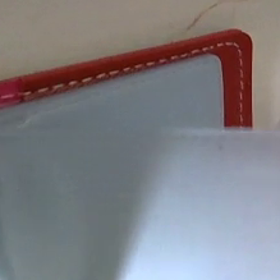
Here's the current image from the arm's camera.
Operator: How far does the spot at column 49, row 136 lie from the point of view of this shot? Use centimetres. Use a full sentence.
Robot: The camera is separated from the spot at column 49, row 136 by 9 centimeters.
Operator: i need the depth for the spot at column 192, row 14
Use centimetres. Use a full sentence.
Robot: Along the camera's viewing axis, the spot at column 192, row 14 is 11 centimeters out.
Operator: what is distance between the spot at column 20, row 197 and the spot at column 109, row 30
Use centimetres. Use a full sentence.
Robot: The direct distance between the spot at column 20, row 197 and the spot at column 109, row 30 works out to 4 centimeters.
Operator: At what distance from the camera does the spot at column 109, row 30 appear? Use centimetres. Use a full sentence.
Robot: The depth of the spot at column 109, row 30 is 10 centimeters.
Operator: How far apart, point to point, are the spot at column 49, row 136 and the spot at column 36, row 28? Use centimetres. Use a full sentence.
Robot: In the real scene, the spot at column 49, row 136 and the spot at column 36, row 28 are separated by 2 centimeters, point to point.
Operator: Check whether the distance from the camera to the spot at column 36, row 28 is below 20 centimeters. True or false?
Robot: True.
